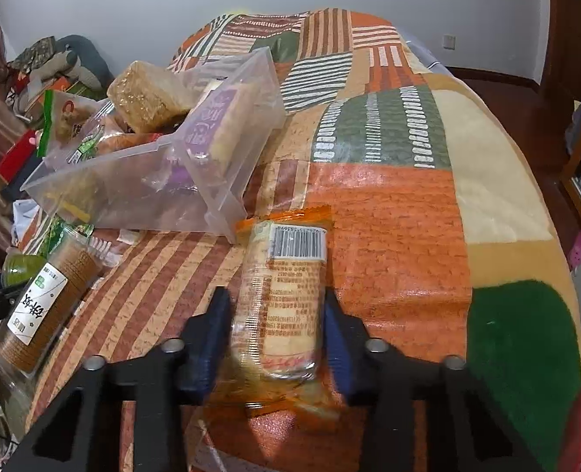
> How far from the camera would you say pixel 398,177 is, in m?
0.163m.
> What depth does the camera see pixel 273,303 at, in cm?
10.3cm.
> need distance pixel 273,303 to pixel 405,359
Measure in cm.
5.5cm.
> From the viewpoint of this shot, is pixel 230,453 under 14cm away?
Yes.
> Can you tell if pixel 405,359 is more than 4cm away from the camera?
Yes.
